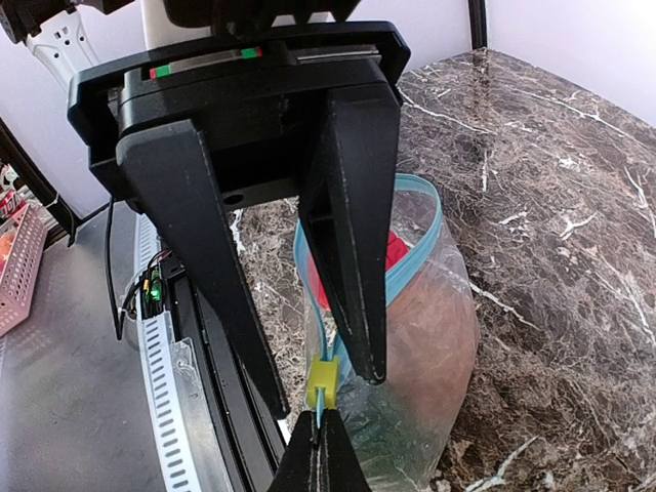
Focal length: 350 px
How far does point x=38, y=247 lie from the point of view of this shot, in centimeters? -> 57.3 centimeters.
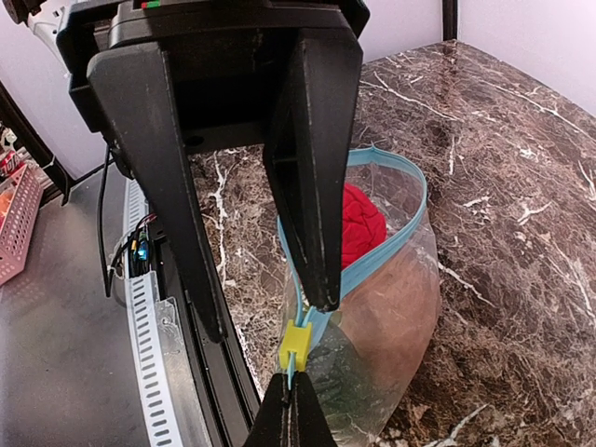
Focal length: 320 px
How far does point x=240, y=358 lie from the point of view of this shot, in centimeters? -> 29.4 centimeters.
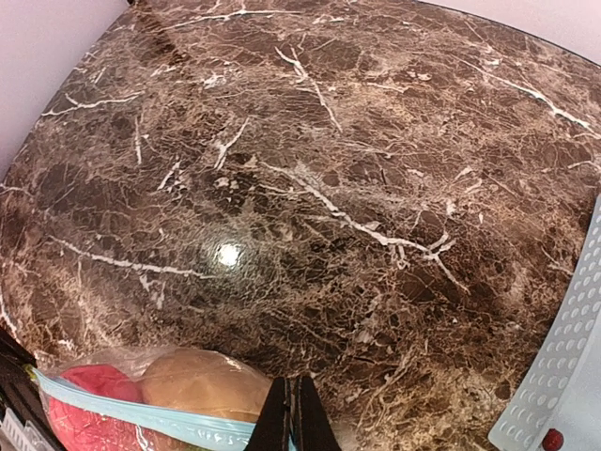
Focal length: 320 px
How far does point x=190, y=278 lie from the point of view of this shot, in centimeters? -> 29.4 centimeters.
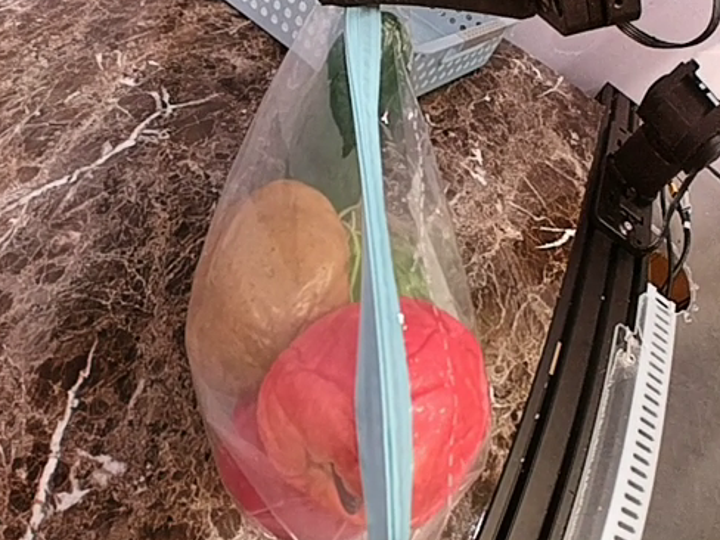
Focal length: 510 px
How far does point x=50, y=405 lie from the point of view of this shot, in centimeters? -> 22.7 centimeters.
